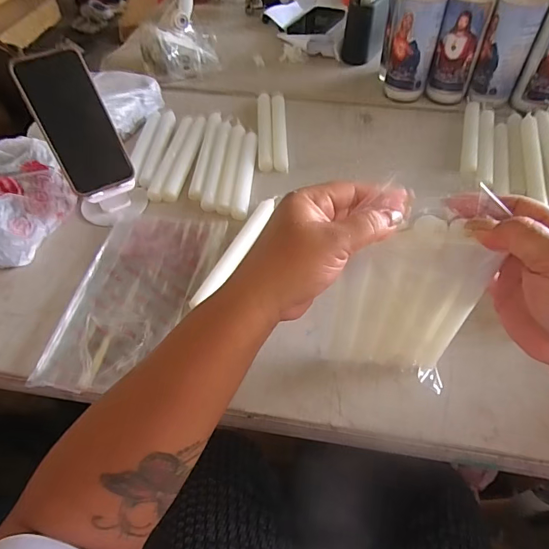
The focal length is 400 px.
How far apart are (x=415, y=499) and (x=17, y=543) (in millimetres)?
505

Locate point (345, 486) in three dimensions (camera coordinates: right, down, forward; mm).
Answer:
(108, 321, 583)

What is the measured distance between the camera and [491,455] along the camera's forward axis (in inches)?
14.95

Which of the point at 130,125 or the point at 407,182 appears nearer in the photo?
the point at 407,182

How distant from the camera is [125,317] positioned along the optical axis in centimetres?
48.1

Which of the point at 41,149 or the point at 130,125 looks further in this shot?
the point at 130,125

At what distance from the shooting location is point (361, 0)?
0.848m

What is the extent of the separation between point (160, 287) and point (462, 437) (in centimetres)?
38.1

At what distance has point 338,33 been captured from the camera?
0.921 m

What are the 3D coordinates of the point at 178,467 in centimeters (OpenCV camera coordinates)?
(-6.2, 12.7, 25.5)

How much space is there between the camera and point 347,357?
16.29 inches

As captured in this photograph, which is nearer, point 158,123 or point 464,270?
point 464,270

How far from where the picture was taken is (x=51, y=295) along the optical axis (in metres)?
0.507

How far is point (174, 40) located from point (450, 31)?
1.649 ft

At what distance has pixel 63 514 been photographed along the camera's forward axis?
0.242 m

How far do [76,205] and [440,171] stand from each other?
0.553 m

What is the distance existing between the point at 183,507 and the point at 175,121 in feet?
2.017

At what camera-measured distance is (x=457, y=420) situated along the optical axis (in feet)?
1.288

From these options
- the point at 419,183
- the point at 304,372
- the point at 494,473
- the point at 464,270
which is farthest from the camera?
the point at 494,473

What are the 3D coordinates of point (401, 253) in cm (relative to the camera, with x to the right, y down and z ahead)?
(9.1, -1.4, 28.8)

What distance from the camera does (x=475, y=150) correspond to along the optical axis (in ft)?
2.077

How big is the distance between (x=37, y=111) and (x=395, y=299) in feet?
1.571

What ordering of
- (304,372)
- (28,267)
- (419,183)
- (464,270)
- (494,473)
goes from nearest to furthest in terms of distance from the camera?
1. (464,270)
2. (304,372)
3. (28,267)
4. (419,183)
5. (494,473)
